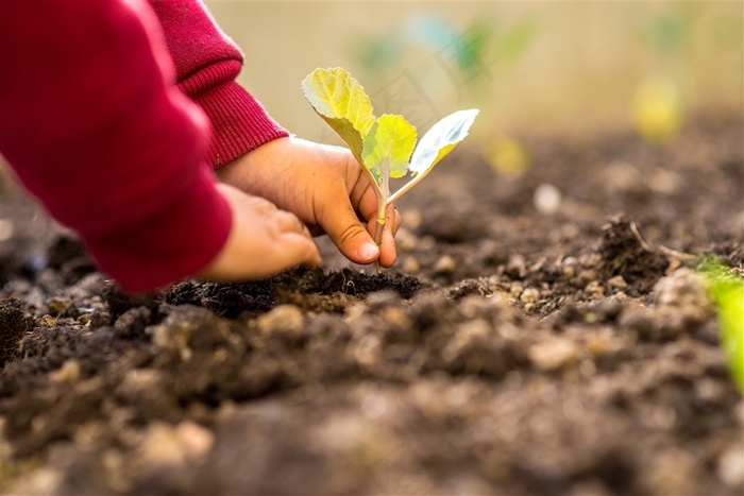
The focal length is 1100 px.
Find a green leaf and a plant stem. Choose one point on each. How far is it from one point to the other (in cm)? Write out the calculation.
Green leaf: pixel (340, 104), depth ≈ 46.8 cm
Plant stem: pixel (379, 227), depth ≈ 48.9 cm
Difference across the image ≈ 5.5 cm
Depth difference = 48.9 - 46.8 = 2.1 cm
Straight-line distance = √(difference across the image² + depth difference²) = √(5.5² + 2.1²) = 5.9 cm
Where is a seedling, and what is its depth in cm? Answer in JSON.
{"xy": [381, 135], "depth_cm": 47.1}
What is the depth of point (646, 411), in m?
0.37
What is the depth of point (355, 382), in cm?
38.0
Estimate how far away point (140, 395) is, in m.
0.39
